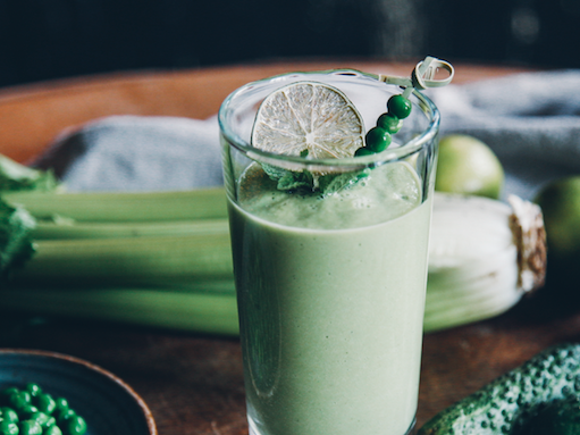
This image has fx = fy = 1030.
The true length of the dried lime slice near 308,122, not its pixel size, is 40 mm.
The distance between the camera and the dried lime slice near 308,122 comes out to 384 mm.
